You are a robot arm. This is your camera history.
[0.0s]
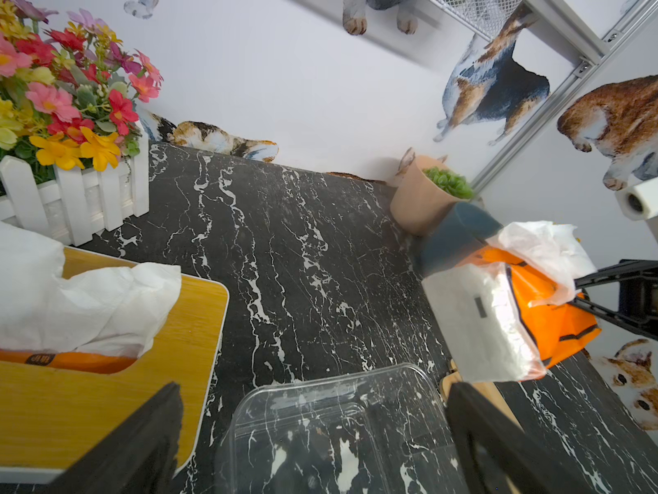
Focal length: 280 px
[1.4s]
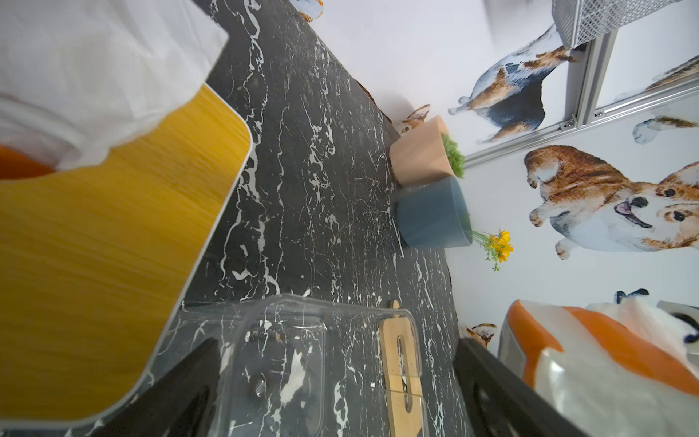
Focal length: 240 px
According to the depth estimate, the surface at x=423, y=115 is 663 mm from the camera.
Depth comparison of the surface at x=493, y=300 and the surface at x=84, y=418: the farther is the surface at x=493, y=300.
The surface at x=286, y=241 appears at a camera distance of 263 mm.
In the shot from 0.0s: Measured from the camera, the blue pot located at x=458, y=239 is 480 mm away.
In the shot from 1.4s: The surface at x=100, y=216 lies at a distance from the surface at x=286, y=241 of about 188 mm.
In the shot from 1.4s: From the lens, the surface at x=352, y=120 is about 464 mm away.
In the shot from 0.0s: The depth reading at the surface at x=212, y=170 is 471 mm.
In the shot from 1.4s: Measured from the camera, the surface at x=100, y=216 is 78 mm away.
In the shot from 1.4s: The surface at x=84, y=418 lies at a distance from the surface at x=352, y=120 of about 463 mm.
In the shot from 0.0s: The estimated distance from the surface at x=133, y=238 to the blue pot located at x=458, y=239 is 484 mm.
